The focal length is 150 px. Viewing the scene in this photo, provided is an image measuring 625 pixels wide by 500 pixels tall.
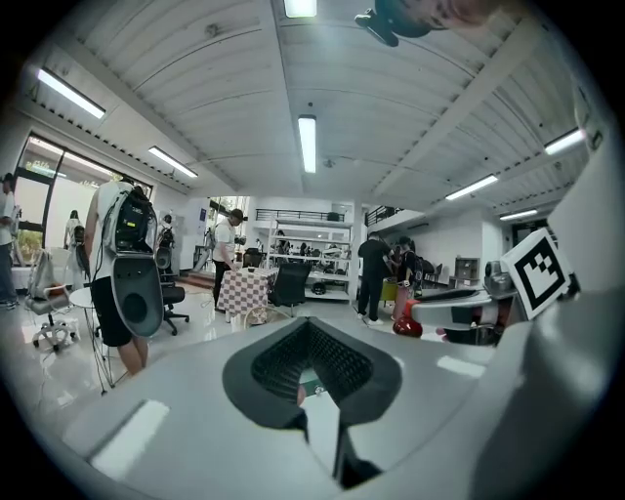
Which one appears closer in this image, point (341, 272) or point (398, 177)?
point (398, 177)

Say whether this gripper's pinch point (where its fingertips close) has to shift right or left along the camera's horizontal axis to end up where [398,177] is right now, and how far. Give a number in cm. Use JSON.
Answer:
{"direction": "right", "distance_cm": 176.0}

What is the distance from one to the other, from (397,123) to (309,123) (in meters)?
1.24

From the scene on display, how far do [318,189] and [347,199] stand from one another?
81.8 centimetres

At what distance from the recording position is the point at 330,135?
6.351ft

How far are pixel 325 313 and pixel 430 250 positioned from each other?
491.3 centimetres

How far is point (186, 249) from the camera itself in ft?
12.57

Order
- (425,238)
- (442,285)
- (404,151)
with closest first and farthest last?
(404,151), (442,285), (425,238)

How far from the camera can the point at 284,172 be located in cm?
314.2

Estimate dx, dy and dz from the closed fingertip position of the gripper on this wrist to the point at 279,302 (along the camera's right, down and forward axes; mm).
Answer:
(-403, 650, 1713)

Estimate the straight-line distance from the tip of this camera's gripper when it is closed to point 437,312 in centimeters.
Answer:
13.6

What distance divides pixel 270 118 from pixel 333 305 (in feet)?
11.97

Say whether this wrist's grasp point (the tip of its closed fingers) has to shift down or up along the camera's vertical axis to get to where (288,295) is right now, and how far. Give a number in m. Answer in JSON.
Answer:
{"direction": "down", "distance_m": 0.595}

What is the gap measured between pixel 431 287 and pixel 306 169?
18.013 feet

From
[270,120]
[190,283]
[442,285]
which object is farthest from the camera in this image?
[442,285]

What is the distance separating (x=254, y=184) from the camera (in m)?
3.79

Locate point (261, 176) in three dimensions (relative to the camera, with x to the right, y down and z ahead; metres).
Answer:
(-1.218, -1.782, 3.357)

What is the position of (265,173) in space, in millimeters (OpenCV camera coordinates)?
(-1075, -1779, 3216)

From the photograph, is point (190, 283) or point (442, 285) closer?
point (190, 283)

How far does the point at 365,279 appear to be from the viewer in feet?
8.05

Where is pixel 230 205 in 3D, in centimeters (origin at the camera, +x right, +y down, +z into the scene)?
(-337.1, -180.4, 571.4)

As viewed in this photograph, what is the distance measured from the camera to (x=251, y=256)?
3741mm

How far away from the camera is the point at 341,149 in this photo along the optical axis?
7.394 feet

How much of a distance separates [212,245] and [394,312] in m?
3.29

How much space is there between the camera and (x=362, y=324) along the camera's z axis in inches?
88.78

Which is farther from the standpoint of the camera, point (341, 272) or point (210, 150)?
point (341, 272)

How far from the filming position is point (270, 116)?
5.248 ft
